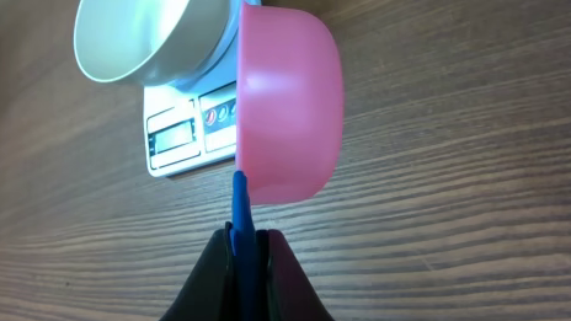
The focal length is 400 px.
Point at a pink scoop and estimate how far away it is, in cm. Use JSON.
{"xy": [291, 84], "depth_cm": 12.2}
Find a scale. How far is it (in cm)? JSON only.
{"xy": [188, 105], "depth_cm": 38.1}
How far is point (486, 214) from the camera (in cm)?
23.5
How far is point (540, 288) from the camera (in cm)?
21.1
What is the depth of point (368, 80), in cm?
30.3
